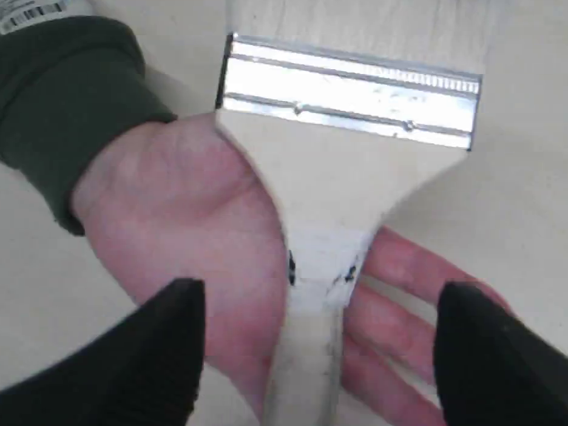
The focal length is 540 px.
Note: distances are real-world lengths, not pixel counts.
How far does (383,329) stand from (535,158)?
0.502 feet

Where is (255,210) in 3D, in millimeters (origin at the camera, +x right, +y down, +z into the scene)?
(-10, -1, 185)

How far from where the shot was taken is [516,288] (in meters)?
0.267

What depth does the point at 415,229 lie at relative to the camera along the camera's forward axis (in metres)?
0.281

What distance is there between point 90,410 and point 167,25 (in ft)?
0.989

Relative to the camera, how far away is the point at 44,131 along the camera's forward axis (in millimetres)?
221

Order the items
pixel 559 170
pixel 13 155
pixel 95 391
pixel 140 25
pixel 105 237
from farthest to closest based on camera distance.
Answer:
1. pixel 140 25
2. pixel 559 170
3. pixel 13 155
4. pixel 105 237
5. pixel 95 391

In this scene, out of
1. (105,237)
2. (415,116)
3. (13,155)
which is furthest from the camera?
(13,155)

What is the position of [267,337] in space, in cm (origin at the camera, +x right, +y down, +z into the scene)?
(-0.5, 4.1, 18.1)

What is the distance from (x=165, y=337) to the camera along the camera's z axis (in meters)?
0.095

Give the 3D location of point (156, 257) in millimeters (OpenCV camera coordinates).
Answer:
(-44, 15, 192)

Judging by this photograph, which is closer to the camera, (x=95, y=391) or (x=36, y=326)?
(x=95, y=391)

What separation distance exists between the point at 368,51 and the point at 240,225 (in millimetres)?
71

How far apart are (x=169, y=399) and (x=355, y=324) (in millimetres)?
107

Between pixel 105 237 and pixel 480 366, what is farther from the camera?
pixel 105 237

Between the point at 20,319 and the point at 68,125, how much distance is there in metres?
0.122

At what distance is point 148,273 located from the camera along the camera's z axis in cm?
19.3

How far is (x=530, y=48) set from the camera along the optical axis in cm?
30.5

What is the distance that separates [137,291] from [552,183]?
0.215 m

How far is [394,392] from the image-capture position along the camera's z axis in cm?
19.6

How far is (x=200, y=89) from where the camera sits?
317 millimetres

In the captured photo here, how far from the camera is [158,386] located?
0.304 feet

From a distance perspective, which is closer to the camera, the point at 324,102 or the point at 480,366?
the point at 480,366
